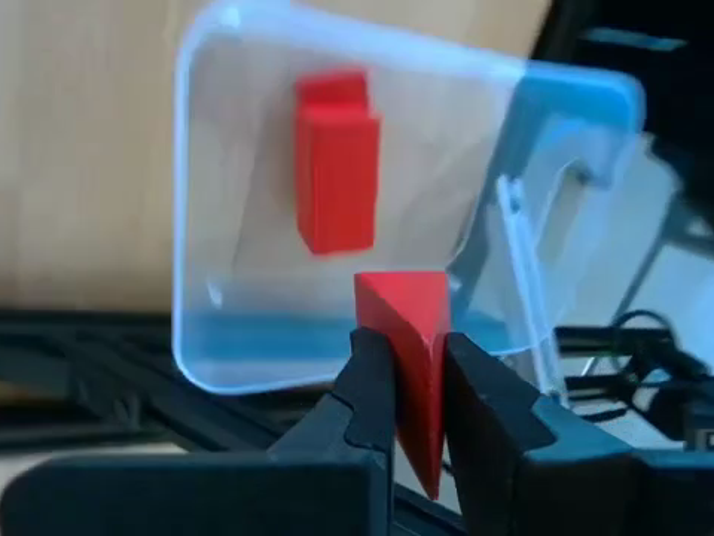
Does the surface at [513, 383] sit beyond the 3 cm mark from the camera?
yes
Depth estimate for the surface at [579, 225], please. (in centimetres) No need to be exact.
26 cm
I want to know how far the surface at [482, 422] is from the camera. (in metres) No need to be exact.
0.07 m
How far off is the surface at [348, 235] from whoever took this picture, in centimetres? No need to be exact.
21 cm
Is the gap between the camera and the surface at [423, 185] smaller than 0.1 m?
no
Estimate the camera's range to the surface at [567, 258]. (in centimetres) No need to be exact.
27 cm
